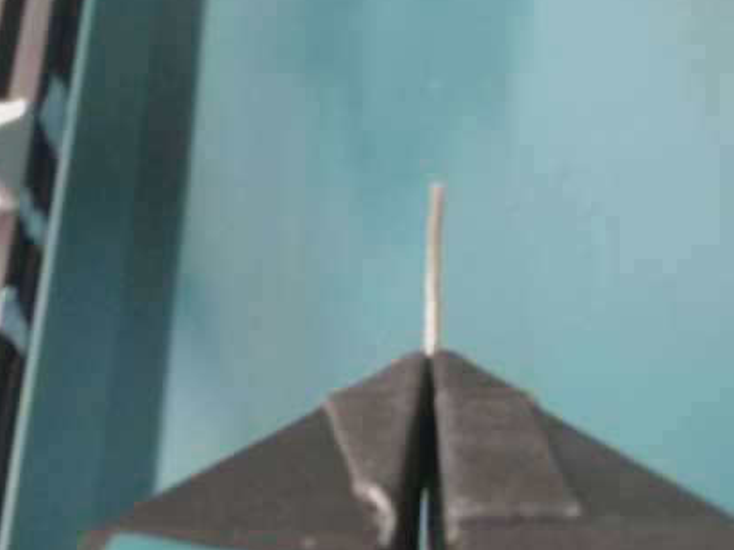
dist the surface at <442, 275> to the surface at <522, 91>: 0.06 metres
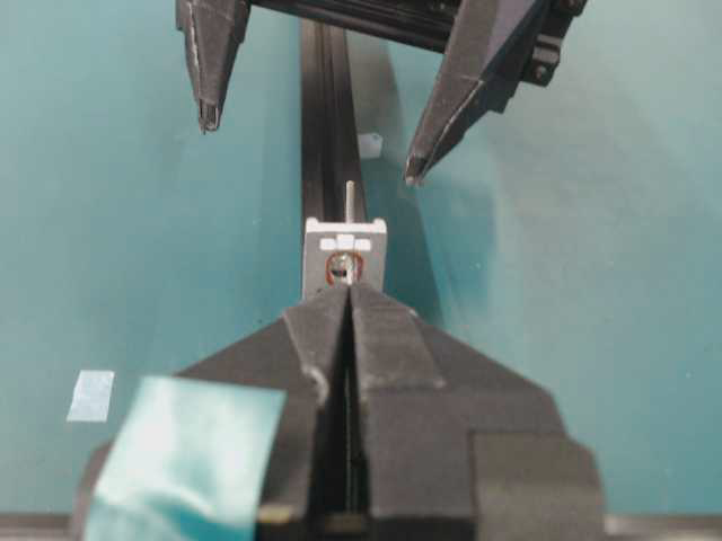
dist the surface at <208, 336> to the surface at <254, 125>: 0.12 metres
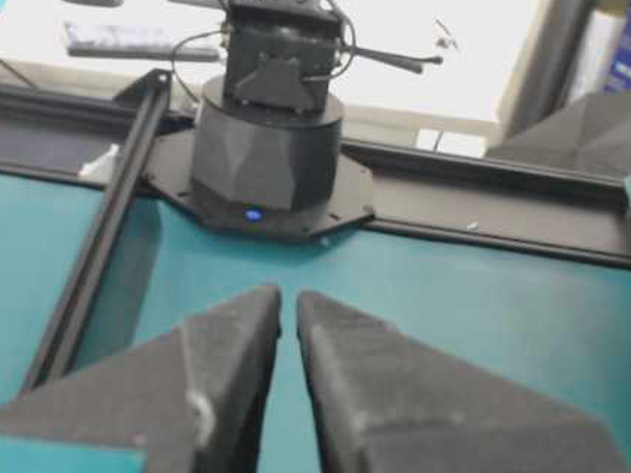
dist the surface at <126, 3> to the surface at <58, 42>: 0.21 metres
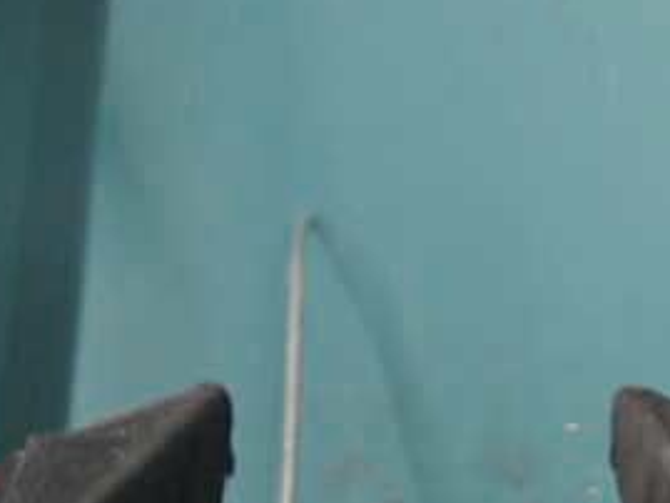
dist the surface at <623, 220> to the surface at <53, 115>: 0.12 metres
